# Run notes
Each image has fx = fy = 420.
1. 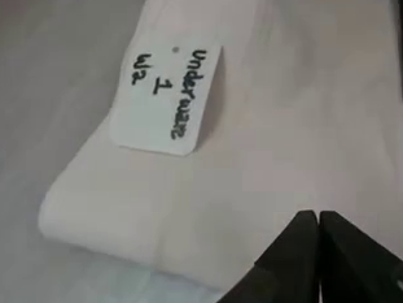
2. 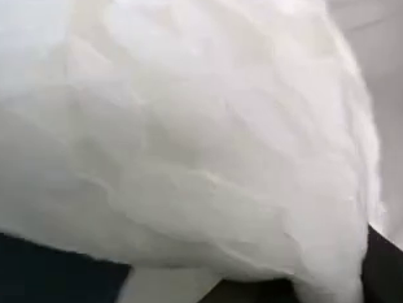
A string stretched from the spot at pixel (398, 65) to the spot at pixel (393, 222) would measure 21.5 centimeters.
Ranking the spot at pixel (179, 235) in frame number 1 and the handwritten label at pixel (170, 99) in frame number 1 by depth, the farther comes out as the handwritten label at pixel (170, 99) in frame number 1.
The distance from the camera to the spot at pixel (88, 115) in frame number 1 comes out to 20.1 centimeters.
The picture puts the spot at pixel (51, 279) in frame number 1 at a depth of 16.8 centimeters.
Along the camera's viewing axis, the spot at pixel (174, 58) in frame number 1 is 16.2 centimeters out.
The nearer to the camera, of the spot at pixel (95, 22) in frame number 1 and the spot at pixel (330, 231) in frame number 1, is the spot at pixel (330, 231) in frame number 1.
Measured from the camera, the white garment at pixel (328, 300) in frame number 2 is 6.8 centimeters away.
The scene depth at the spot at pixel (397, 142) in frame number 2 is 54.1 centimeters.
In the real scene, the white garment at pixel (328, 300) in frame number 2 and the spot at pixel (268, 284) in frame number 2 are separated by 1.1 centimeters, point to point.
